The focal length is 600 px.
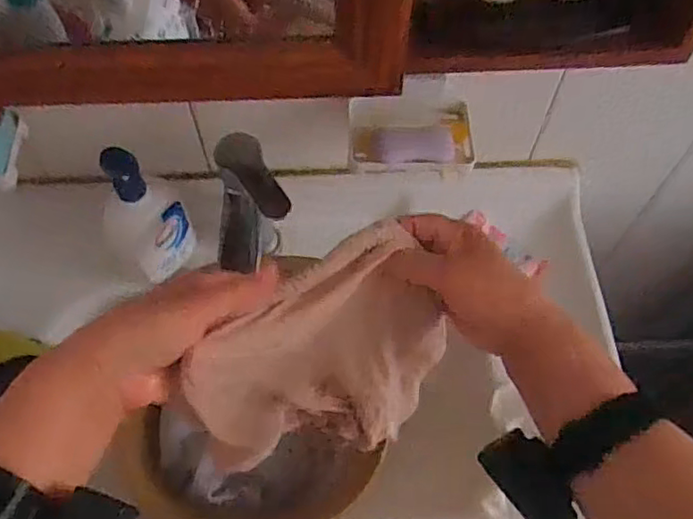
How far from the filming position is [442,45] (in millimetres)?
545

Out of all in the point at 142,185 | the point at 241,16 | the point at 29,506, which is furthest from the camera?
the point at 142,185

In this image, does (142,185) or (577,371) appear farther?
(142,185)

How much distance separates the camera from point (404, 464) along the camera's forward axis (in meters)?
0.627

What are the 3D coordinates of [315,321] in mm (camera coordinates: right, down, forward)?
(-22, 44, 427)

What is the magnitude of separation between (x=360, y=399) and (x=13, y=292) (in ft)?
1.582

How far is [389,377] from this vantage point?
1.671 feet

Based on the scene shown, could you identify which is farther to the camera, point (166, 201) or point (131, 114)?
point (131, 114)

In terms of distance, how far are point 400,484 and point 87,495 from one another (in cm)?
38.3

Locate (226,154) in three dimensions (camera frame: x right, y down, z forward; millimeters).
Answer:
(-119, -104, 596)

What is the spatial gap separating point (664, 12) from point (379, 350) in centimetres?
34.4

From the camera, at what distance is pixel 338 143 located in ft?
2.088

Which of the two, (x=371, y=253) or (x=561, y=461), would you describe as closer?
(x=561, y=461)

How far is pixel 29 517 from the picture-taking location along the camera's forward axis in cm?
31.3

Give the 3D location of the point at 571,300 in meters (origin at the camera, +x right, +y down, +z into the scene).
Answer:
(0.274, 0.049, 0.731)

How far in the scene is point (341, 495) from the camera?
0.702 m

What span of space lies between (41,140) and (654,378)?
3.161 feet

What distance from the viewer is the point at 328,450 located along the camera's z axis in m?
0.700

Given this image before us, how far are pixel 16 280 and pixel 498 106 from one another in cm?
61.6

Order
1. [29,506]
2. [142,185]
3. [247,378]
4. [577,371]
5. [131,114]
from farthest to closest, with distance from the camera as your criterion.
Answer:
1. [131,114]
2. [142,185]
3. [247,378]
4. [577,371]
5. [29,506]

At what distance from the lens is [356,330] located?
18.67 inches

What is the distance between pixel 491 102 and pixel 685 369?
0.554 meters

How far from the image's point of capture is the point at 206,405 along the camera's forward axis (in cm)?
40.3
